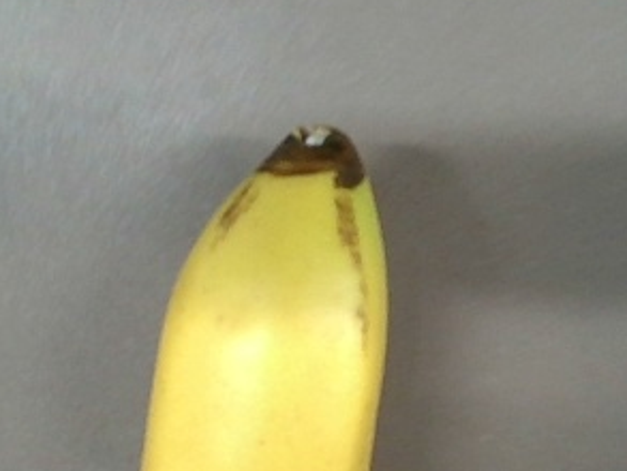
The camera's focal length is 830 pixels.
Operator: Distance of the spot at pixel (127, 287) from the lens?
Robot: Roughly 16.5 cm.
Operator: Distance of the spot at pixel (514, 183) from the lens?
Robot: Roughly 15.6 cm.
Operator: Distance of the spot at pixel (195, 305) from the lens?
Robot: Roughly 12.6 cm.
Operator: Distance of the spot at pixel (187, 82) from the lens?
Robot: Roughly 16.0 cm.
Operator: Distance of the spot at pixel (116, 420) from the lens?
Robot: Roughly 16.8 cm.
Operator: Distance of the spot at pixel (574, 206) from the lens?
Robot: Roughly 15.5 cm.
